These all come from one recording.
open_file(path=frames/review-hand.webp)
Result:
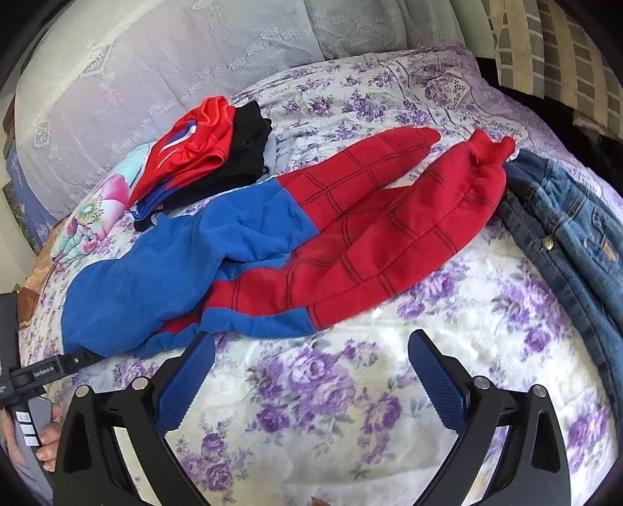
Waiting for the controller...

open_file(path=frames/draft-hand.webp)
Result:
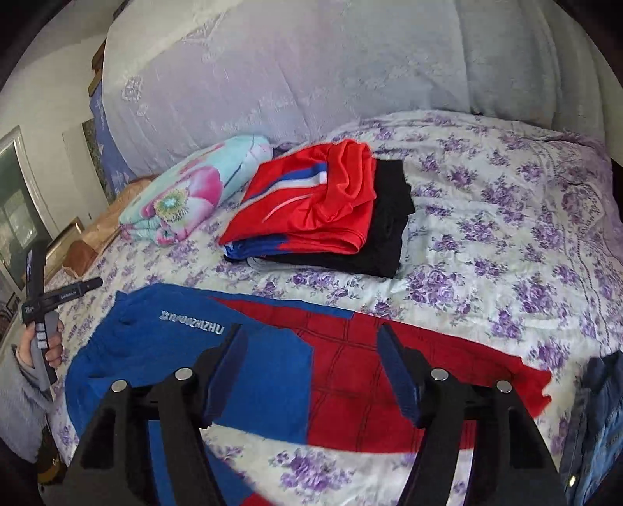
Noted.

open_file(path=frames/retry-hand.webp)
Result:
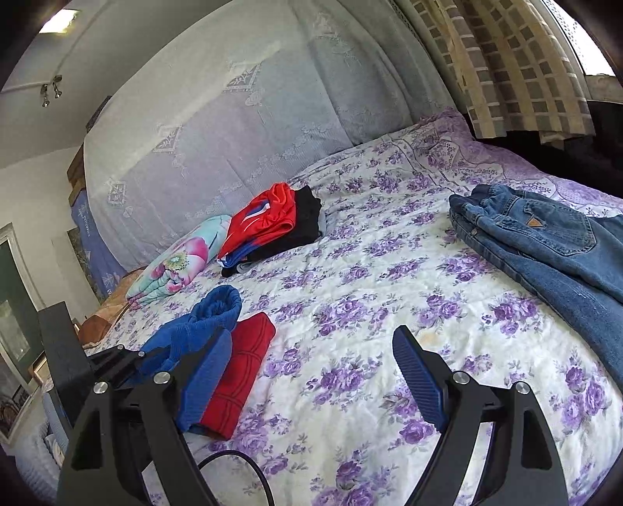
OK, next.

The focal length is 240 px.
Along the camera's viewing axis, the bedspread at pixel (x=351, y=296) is 29.2 centimetres out.
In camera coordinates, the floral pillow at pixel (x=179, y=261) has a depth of 68.3 centimetres.
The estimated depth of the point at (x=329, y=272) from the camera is 38.6 centimetres.
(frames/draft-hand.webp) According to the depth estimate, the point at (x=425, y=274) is 28.9 centimetres from the camera.
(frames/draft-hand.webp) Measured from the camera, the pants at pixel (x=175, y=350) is 26.3 centimetres away.
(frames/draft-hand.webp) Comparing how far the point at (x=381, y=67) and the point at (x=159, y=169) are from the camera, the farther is the point at (x=159, y=169).
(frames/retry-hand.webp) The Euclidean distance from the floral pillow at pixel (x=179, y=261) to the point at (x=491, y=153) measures 95.7 centimetres.
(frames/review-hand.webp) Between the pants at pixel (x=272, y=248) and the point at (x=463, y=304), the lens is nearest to the point at (x=463, y=304).
